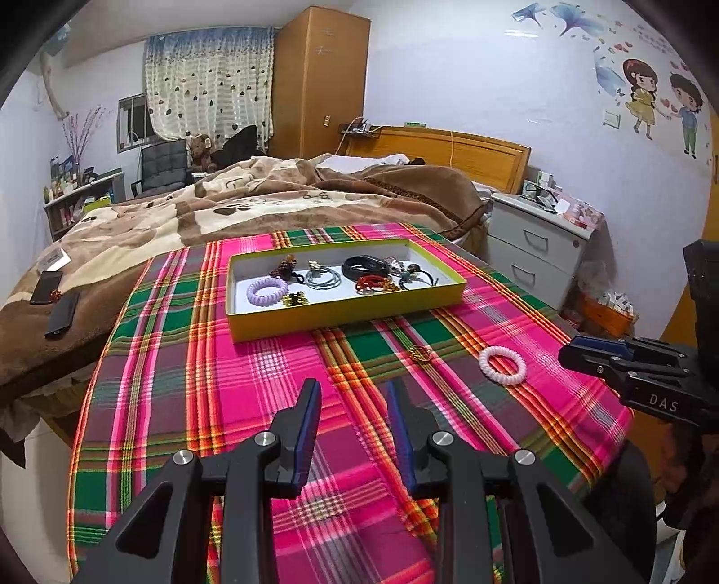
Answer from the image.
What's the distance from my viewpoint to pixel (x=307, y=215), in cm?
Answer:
79.5
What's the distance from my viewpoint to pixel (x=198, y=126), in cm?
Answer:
177.9
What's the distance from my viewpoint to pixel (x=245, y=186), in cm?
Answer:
113.6
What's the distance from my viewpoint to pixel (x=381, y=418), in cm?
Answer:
20.0
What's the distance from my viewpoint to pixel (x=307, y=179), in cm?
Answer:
128.7
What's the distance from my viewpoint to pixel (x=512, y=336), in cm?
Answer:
29.6
